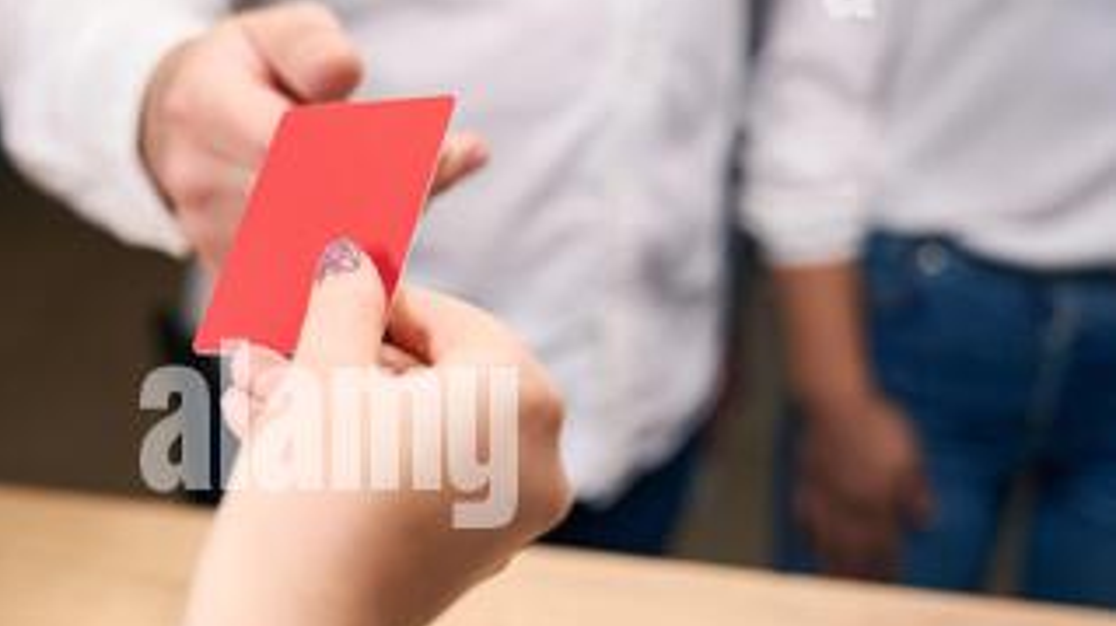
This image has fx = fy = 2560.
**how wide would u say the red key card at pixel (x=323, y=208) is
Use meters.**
Approximately 0.049 metres

